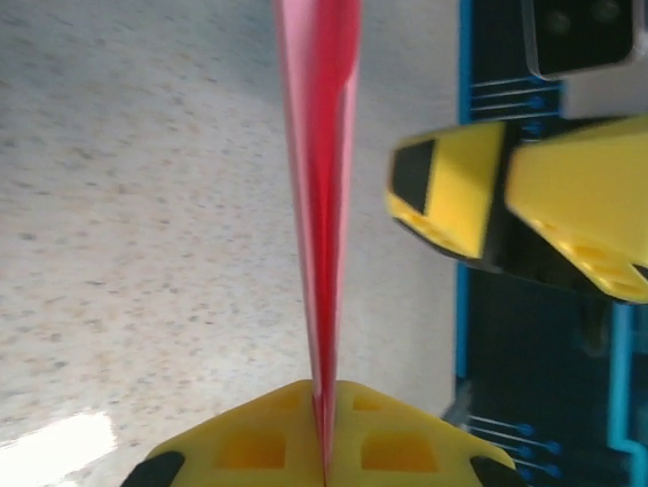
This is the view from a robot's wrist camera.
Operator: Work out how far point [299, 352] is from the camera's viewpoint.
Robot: It's 32.5 cm away.
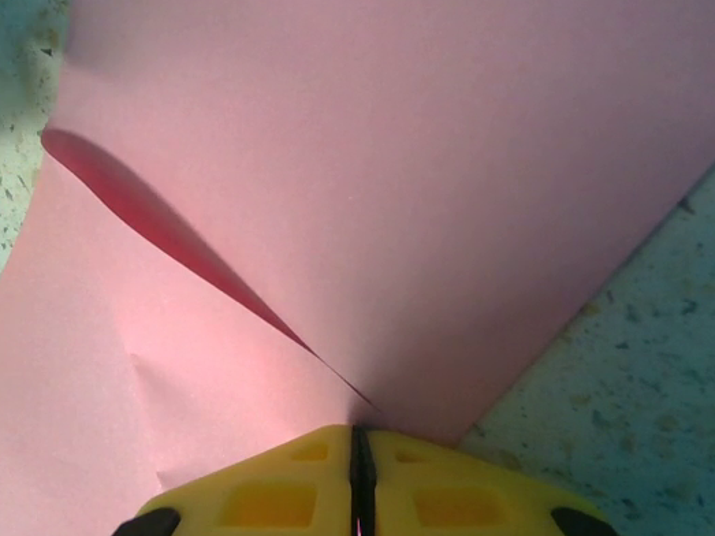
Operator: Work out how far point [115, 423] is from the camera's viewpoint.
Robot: It's 13.0 cm away.
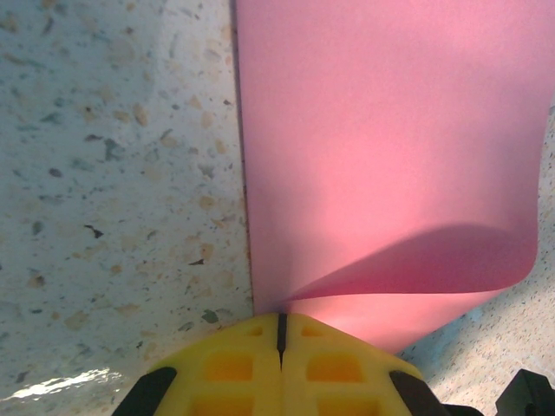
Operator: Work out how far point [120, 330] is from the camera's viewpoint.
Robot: It's 7.0 cm away.
